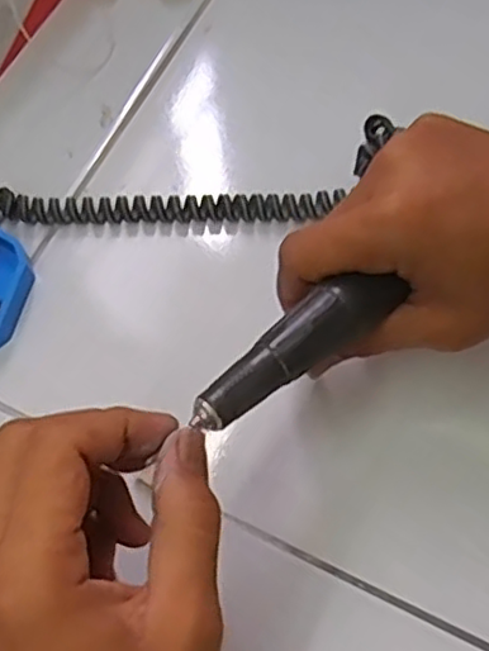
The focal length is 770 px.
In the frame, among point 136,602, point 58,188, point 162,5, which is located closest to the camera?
point 136,602

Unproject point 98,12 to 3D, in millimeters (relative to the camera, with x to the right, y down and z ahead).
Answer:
(-91, -195, 475)

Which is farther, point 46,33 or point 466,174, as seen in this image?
point 46,33

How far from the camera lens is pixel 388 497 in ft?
1.16

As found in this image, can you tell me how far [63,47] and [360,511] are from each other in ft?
1.05

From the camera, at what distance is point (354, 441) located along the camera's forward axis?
0.36m

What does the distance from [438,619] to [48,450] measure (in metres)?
0.19

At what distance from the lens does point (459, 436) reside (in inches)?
14.38

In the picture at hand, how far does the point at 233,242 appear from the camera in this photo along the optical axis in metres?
0.41

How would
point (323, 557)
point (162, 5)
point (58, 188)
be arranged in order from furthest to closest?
point (162, 5)
point (58, 188)
point (323, 557)

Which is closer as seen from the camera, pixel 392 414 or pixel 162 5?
pixel 392 414

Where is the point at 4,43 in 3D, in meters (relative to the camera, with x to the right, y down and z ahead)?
(-0.141, -0.165, 0.448)

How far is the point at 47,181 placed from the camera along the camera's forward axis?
16.83 inches

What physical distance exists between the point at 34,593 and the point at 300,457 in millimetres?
162

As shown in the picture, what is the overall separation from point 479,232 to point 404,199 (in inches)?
1.19

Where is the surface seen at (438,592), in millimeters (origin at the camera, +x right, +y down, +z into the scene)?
(85, 116, 335)

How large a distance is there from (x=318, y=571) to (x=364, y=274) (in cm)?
13.4

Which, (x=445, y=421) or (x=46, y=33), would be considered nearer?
(x=445, y=421)

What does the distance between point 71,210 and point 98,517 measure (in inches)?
7.19

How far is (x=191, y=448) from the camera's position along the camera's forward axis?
27.4 cm

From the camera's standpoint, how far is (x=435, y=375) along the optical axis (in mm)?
376

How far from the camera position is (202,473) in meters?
0.27

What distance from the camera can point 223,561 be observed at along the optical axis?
1.109ft
